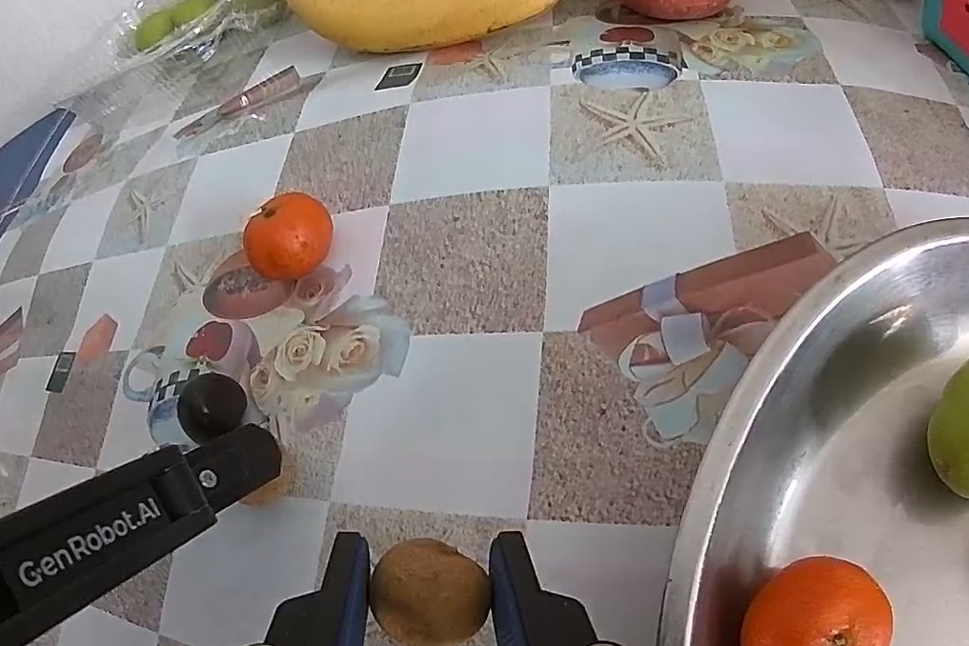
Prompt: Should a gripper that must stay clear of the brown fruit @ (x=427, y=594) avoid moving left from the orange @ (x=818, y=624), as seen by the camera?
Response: Yes.

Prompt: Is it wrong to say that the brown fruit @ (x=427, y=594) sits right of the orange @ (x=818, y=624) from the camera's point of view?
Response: Yes.

